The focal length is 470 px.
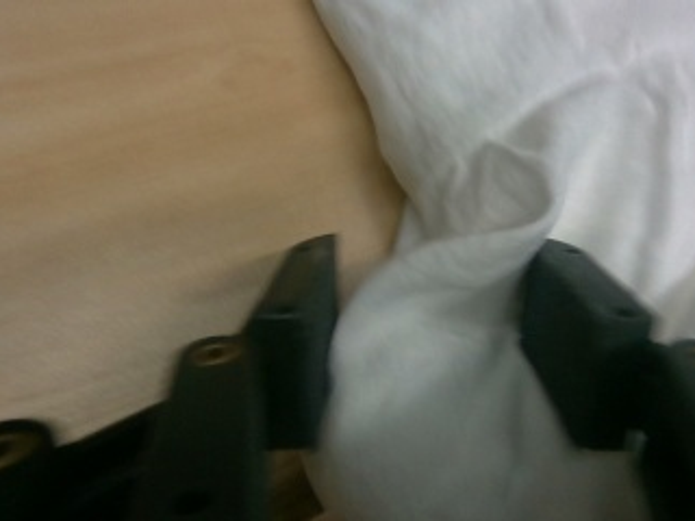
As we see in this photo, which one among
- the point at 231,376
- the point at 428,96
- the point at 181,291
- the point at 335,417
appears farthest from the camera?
the point at 428,96

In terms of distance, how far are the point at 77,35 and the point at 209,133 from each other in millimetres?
48

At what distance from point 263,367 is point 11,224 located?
7.5 cm

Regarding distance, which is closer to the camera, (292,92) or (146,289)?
(146,289)

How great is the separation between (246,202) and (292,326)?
0.178 ft

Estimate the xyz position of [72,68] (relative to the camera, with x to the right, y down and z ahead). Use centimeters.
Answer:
(-7.2, -5.1, 13.1)

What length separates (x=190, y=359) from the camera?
0.072m

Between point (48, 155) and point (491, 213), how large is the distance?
11.0 centimetres

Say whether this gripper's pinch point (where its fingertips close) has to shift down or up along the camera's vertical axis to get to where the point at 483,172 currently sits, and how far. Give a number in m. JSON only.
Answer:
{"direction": "up", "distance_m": 0.031}

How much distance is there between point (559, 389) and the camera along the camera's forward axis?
3.30 inches

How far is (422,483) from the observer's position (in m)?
0.091

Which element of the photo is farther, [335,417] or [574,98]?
[574,98]

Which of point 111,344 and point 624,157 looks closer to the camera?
point 111,344

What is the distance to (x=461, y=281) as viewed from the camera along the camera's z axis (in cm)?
10.3

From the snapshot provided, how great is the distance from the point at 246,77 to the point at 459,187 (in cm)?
6.9

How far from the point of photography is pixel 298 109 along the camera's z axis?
13.5cm

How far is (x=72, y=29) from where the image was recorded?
0.447ft

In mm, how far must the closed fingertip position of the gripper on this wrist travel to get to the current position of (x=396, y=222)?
19

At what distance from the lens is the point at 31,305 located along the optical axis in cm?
10.5

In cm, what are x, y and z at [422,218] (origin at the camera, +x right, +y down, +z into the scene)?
(2.0, -1.1, 12.2)

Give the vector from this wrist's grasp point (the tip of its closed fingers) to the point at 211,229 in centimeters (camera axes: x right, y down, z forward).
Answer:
(-5.2, -1.5, 0.5)

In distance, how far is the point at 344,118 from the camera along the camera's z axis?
136 mm

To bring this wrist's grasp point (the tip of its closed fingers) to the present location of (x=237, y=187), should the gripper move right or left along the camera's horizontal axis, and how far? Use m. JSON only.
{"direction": "left", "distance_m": 0.047}

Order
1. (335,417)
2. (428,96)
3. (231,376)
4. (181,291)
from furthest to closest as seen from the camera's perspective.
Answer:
(428,96) > (181,291) > (335,417) > (231,376)

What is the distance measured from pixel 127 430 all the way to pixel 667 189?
164mm

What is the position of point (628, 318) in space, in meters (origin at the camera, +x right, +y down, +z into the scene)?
(0.045, 0.009, 0.072)

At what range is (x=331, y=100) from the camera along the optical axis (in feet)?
0.455
